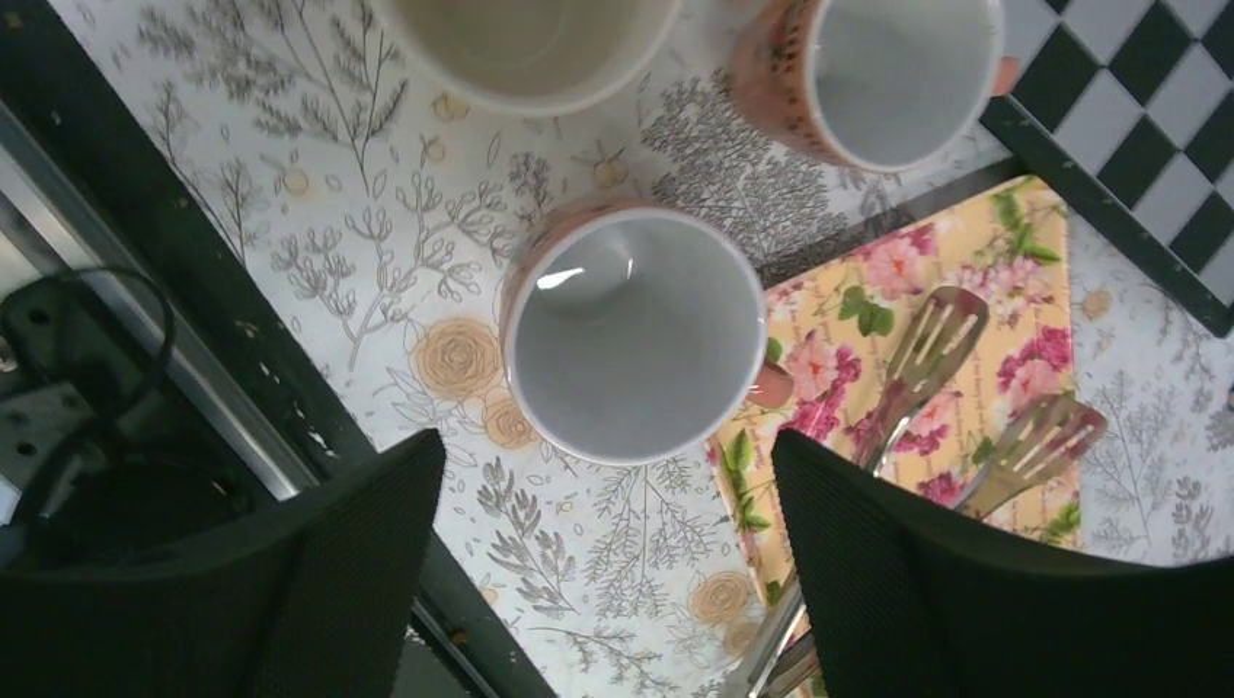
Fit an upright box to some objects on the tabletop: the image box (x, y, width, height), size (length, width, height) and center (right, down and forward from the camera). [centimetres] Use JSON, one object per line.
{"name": "white mug", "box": [499, 199, 294, 266], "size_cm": [10.0, 8.0, 10.5], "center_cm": [0.6, -2.1, 23.4]}

